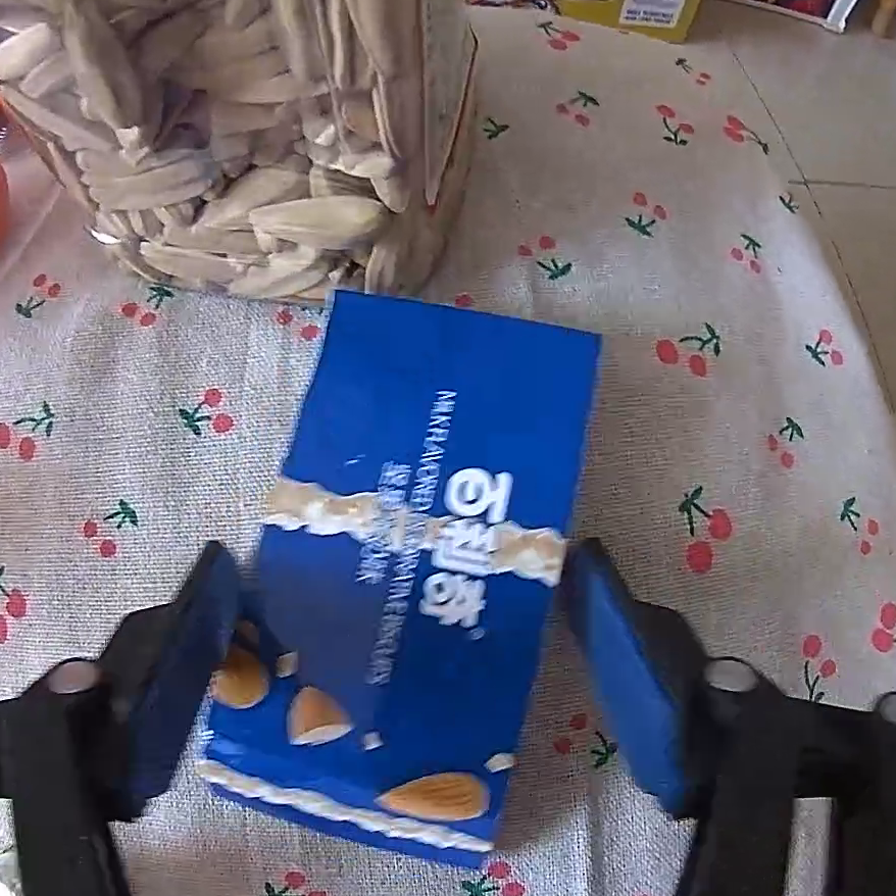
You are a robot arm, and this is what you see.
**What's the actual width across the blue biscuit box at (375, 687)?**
50 mm.

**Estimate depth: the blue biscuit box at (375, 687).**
95 mm.

